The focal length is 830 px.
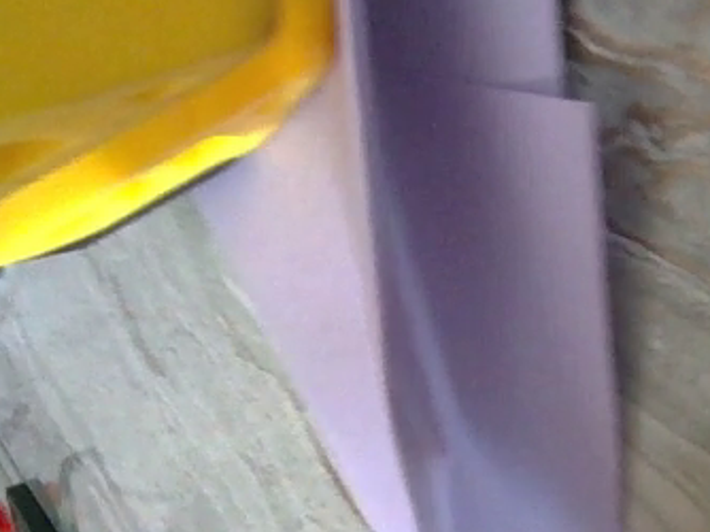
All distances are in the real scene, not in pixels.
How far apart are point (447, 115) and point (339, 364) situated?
5.3 centimetres

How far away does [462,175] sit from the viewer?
9.4 cm

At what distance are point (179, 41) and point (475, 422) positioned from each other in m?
0.055

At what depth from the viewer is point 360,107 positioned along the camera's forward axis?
10.5 centimetres

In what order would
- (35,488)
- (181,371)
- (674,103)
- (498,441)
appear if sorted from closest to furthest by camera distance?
(674,103)
(498,441)
(181,371)
(35,488)

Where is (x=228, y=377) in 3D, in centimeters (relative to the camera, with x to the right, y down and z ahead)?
(-2.6, 2.4, 17.9)

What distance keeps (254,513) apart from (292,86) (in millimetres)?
112

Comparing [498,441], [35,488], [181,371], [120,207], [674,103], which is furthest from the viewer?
[35,488]

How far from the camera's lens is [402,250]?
4.17 inches

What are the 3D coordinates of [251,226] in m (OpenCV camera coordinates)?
(-0.017, -0.007, 0.150)

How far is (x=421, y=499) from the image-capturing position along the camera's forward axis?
4.62 inches

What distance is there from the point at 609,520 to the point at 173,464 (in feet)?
0.527

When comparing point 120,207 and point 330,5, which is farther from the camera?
point 120,207

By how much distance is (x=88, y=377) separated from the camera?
0.284 metres

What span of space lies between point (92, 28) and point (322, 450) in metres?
0.091

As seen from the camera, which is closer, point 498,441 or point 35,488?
point 498,441

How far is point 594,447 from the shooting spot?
0.087 meters

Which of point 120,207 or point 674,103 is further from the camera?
point 120,207

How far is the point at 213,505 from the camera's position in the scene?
0.683 ft

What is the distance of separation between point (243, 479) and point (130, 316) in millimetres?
63

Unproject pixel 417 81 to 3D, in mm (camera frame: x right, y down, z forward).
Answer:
(7, -21, 97)

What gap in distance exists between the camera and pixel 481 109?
0.294 feet

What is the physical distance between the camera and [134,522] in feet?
0.923
